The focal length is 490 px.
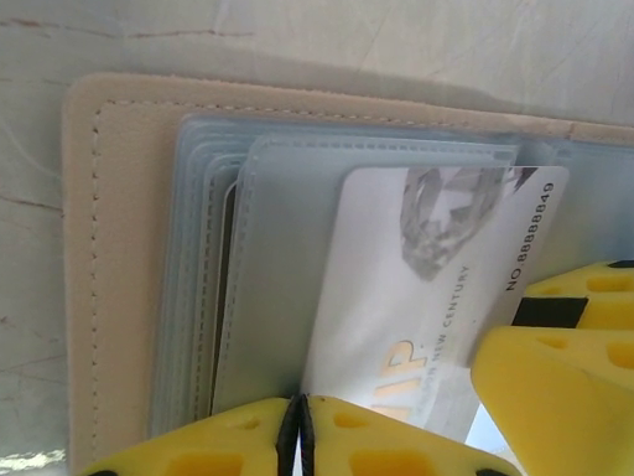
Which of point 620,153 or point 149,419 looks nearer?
point 149,419

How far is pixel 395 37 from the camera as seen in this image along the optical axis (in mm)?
81

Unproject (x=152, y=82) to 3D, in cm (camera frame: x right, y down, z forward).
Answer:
(-2.2, -2.1, 6.4)

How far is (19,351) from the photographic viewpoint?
0.233ft

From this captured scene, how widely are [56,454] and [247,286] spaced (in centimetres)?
4.6

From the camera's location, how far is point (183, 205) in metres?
0.071

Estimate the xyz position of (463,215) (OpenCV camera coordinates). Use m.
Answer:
(0.027, -0.004, 0.091)

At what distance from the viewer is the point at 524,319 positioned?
117 mm

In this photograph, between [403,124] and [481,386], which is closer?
[403,124]

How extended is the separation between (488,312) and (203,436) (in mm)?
68

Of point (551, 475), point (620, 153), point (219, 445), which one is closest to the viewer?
point (219, 445)

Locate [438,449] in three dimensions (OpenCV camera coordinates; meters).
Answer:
(0.017, 0.030, 0.069)

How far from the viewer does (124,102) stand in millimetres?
64

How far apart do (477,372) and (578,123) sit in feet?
0.202

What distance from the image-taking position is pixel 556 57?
10.2 centimetres

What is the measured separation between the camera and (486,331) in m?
0.113

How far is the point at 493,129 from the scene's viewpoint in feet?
0.330

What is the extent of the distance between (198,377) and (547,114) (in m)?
0.091

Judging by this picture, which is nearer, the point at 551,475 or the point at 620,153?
the point at 551,475

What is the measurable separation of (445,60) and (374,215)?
0.031 metres

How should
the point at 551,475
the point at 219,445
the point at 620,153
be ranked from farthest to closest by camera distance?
the point at 620,153, the point at 551,475, the point at 219,445

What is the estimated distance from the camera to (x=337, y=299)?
0.283 ft
